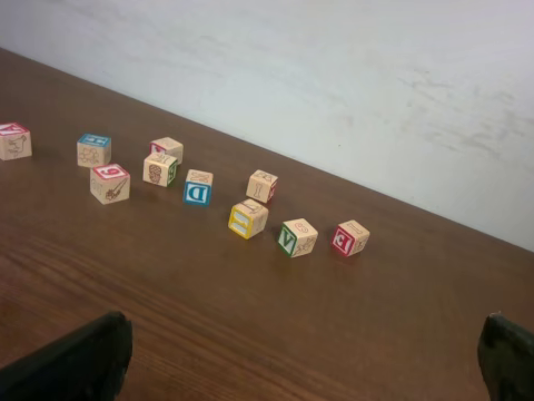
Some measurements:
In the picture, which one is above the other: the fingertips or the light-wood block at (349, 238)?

The light-wood block at (349, 238).

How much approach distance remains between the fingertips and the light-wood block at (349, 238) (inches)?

Roughly 11.6 in.

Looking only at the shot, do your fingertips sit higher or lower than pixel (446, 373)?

Higher.

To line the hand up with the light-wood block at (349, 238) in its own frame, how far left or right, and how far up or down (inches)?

Right by 2.0 in; down by 5.8 in.

